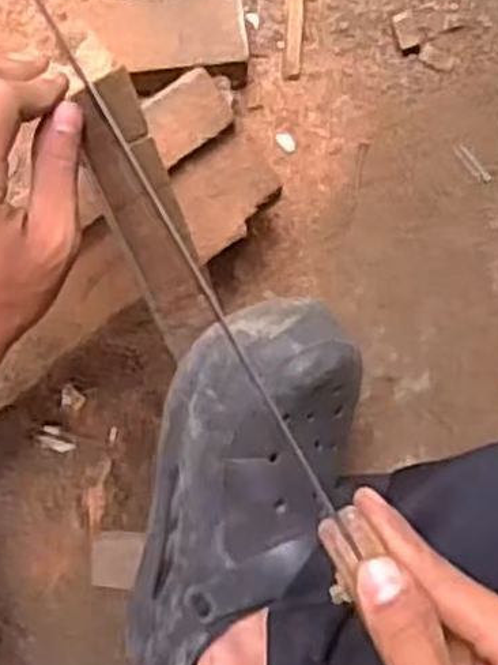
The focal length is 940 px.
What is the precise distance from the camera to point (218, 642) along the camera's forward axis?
0.57 m

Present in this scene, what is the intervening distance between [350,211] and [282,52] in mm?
121

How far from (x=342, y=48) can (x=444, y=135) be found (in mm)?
93

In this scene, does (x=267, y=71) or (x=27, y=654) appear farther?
(x=27, y=654)

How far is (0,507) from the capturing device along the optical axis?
678 mm

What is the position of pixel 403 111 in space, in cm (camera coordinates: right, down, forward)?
(10.6, -15.3, 65.3)

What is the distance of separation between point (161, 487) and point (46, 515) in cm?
13.7

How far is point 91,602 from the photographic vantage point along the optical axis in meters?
0.71

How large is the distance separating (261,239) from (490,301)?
171 millimetres

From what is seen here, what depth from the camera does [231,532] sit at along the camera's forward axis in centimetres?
54.6

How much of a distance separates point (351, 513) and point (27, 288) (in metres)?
0.16

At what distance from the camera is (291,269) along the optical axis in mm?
663

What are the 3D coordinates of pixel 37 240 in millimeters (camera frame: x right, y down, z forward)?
(-88, -38, 384)

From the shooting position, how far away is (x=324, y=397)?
1.775 feet

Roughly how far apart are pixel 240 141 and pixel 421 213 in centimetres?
16.7

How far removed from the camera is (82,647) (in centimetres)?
71.8

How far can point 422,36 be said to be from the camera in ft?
2.13

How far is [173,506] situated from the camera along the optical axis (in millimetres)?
584

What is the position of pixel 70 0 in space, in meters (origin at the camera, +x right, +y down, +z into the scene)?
(-0.121, -0.226, 0.616)
